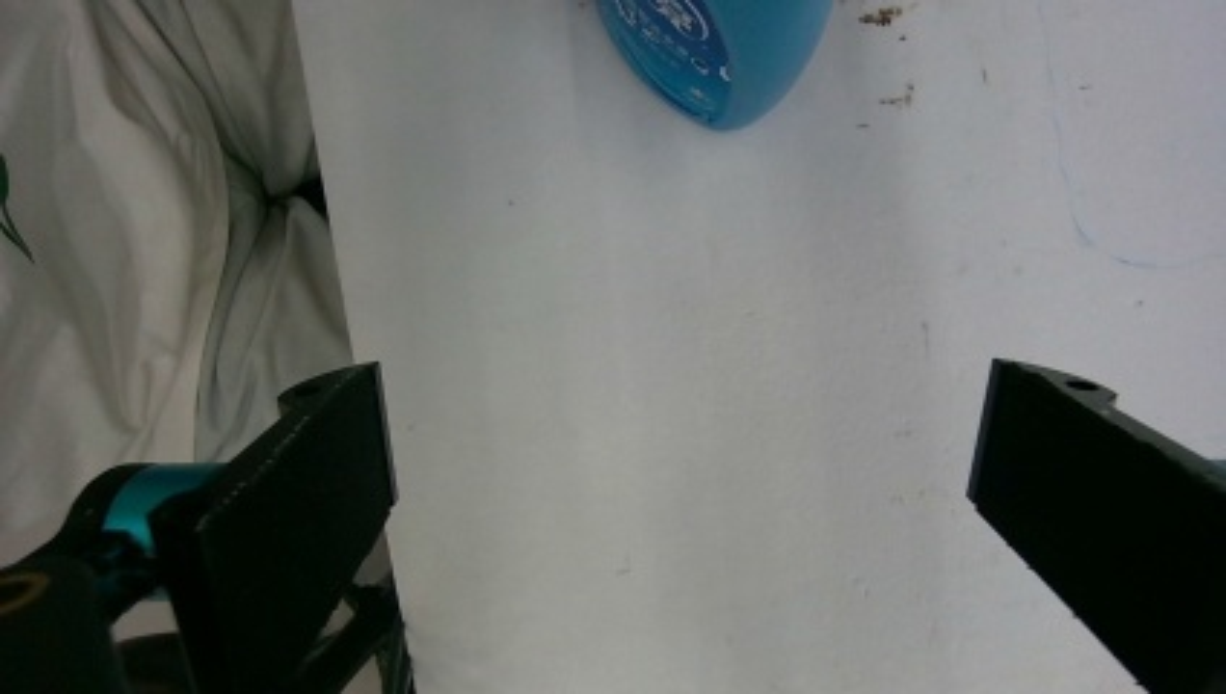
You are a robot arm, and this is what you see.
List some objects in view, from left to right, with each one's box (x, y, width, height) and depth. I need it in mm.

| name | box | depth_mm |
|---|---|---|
| white bed sheet | [0, 0, 350, 561] | 366 |
| white bed sheet | [298, 0, 928, 694] | 264 |
| blue plastic bottle | [599, 0, 231, 130] | 190 |

